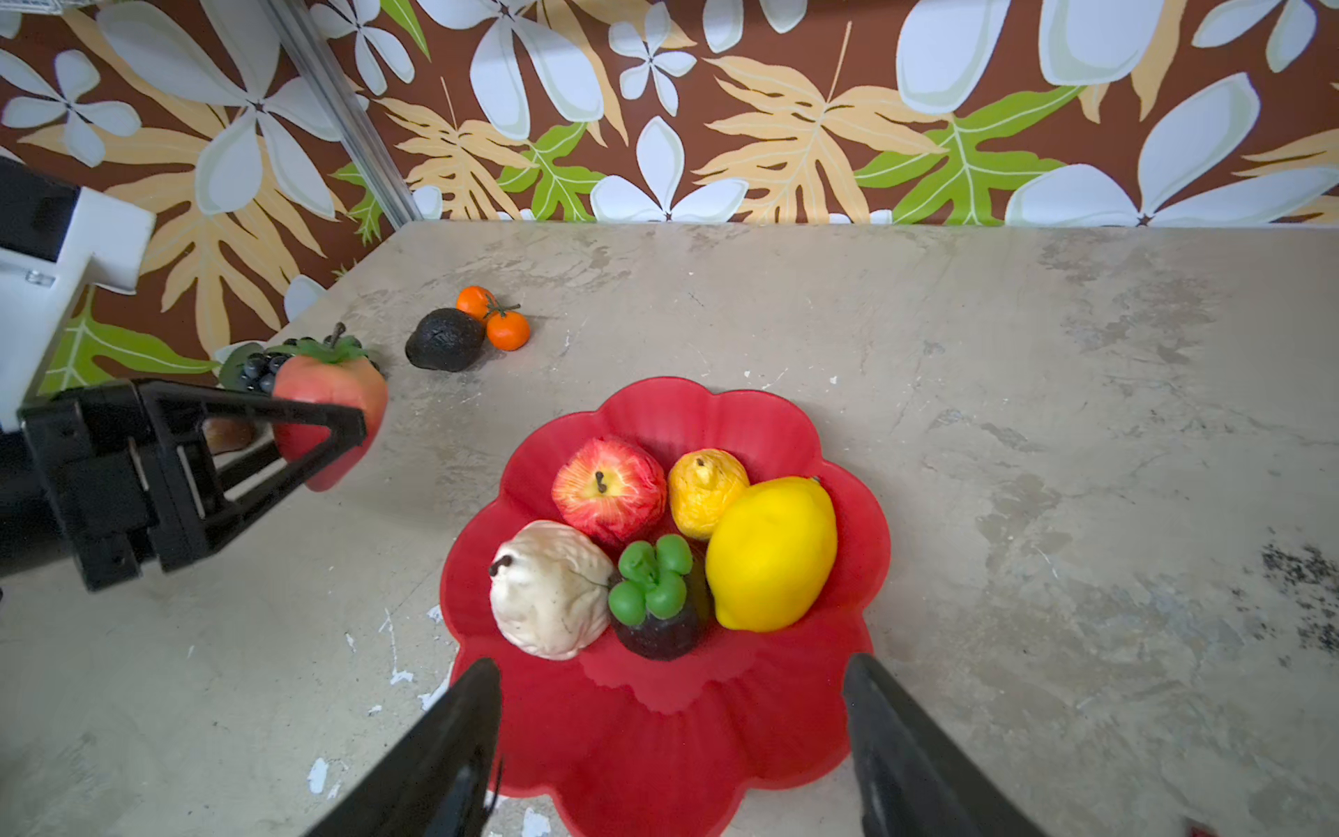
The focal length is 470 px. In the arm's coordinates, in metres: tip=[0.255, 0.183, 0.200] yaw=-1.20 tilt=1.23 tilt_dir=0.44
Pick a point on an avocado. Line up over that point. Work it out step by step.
Avocado: pixel (443, 344)
Where the gripper would land: (731, 789)
Offset right in the image ~ -0.243 m
Offset up in the image ~ 0.334 m
Image right, in the arm's axes = (cos(yaw), sin(yaw)) = (cos(-1.20), sin(-1.20)) = (0.362, -0.932)
Image up, in the arm's axes = (-sin(yaw), cos(yaw)) = (0.932, 0.362)
Move = offset right * image right + offset up * image up = -0.243 * (0.362, -0.932) + 0.334 * (0.932, 0.362) = (0.223, 0.347) m
Goal = tip + move = (0.255, 0.183) + (0.223, 0.347) = (0.478, 0.530) m
Distance to move = sqrt(0.223**2 + 0.347**2) = 0.412 m
Lined up to begin with (within 0.02 m)? 0.412 >= 0.02, so no
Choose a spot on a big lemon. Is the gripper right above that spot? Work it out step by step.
Big lemon: pixel (774, 538)
Where the gripper would land: (731, 789)
Offset right in the image ~ 0.034 m
Offset up in the image ~ 0.095 m
Image right, in the arm's axes = (cos(yaw), sin(yaw)) = (cos(-1.20), sin(-1.20)) = (0.362, -0.932)
Image up, in the arm's axes = (-sin(yaw), cos(yaw)) = (0.932, 0.362)
Move = offset right * image right + offset up * image up = 0.034 * (0.362, -0.932) + 0.095 * (0.932, 0.362) = (0.101, 0.003) m
Goal = tip + move = (0.255, 0.183) + (0.101, 0.003) = (0.356, 0.186) m
Distance to move = sqrt(0.101**2 + 0.003**2) = 0.101 m
Lined up (within 0.02 m)? 0.101 >= 0.02, so no
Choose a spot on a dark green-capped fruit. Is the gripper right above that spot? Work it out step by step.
Dark green-capped fruit: pixel (657, 600)
Where the gripper would land: (731, 789)
Offset right in the image ~ -0.029 m
Offset up in the image ~ 0.072 m
Image right, in the arm's axes = (cos(yaw), sin(yaw)) = (cos(-1.20), sin(-1.20)) = (0.362, -0.932)
Image up, in the arm's axes = (-sin(yaw), cos(yaw)) = (0.932, 0.362)
Move = offset right * image right + offset up * image up = -0.029 * (0.362, -0.932) + 0.072 * (0.932, 0.362) = (0.057, 0.053) m
Goal = tip + move = (0.255, 0.183) + (0.057, 0.053) = (0.312, 0.236) m
Distance to move = sqrt(0.057**2 + 0.053**2) = 0.078 m
Lined up (within 0.02 m)? 0.078 >= 0.02, so no
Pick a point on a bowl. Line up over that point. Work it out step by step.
Bowl: pixel (648, 742)
Where the gripper would land: (731, 789)
Offset right in the image ~ -0.044 m
Offset up in the image ~ 0.024 m
Image right, in the arm's axes = (cos(yaw), sin(yaw)) = (cos(-1.20), sin(-1.20)) = (0.362, -0.932)
Image up, in the arm's axes = (-sin(yaw), cos(yaw)) = (0.932, 0.362)
Move = offset right * image right + offset up * image up = -0.044 * (0.362, -0.932) + 0.024 * (0.932, 0.362) = (0.006, 0.050) m
Goal = tip + move = (0.255, 0.183) + (0.006, 0.050) = (0.261, 0.233) m
Distance to move = sqrt(0.006**2 + 0.050**2) = 0.050 m
Lined up to begin with (within 0.02 m)? 0.050 >= 0.02, so no
